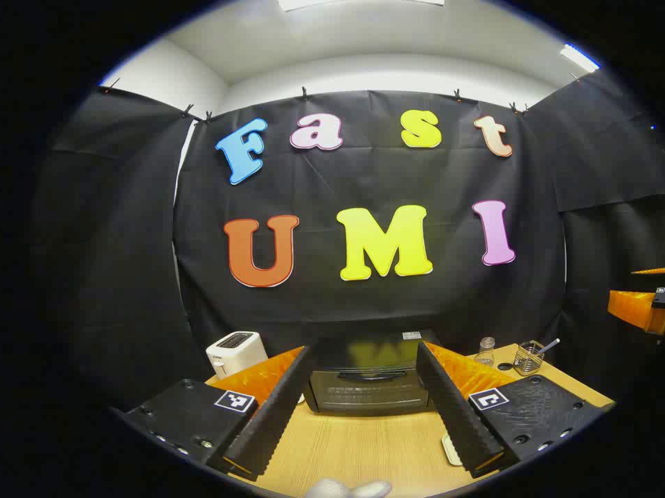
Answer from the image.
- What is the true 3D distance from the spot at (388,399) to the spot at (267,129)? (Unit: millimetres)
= 1118
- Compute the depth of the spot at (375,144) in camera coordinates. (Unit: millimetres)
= 760
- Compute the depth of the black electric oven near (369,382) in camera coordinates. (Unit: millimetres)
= 347
